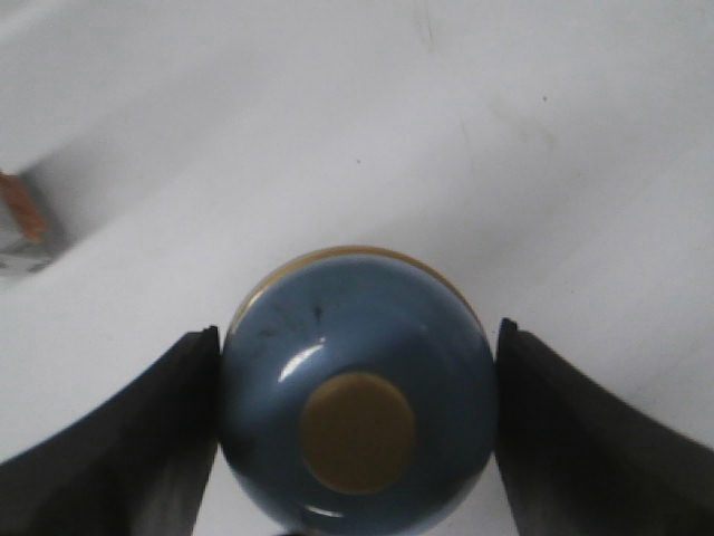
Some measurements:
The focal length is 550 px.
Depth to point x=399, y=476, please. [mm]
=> 92 millimetres
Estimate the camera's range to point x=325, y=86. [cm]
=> 22.0 centimetres
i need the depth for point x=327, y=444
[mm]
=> 90 millimetres
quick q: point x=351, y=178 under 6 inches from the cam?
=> no
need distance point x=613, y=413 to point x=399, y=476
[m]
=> 0.035 metres
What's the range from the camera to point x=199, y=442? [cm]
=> 10.3 centimetres
